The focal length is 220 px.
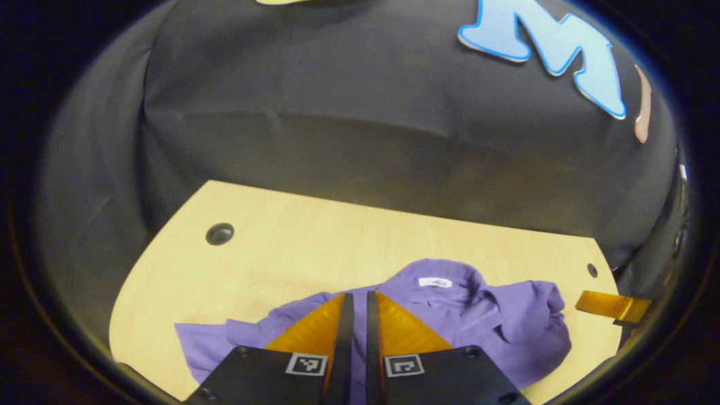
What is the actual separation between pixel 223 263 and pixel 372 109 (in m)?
0.401

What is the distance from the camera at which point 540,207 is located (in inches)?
15.92

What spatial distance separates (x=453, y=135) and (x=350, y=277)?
0.325 m

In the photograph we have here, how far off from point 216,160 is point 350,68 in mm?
425

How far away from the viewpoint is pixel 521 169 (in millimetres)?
351

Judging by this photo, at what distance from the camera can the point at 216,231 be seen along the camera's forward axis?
0.370 m

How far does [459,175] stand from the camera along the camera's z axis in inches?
15.72

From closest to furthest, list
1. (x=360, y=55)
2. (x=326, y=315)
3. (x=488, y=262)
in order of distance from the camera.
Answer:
(x=326, y=315) < (x=360, y=55) < (x=488, y=262)

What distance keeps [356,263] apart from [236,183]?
40.4 cm

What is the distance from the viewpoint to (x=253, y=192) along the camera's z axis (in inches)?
19.06

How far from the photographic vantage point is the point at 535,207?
40.5 cm

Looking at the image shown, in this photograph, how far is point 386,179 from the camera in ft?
1.461

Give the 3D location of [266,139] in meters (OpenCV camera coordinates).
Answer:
(-0.202, -0.154, 0.422)

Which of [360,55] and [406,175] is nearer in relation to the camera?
[360,55]

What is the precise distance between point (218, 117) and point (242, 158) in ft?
0.439

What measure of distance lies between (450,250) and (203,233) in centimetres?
50.9

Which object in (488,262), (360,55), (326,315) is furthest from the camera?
(488,262)

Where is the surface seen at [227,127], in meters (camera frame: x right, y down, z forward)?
(-0.309, -0.199, 0.411)

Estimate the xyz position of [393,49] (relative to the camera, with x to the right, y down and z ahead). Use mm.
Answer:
(50, -275, 261)

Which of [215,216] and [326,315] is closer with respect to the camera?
[326,315]

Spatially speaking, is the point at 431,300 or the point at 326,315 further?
the point at 431,300

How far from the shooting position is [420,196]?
459 millimetres

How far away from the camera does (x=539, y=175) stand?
0.349 meters
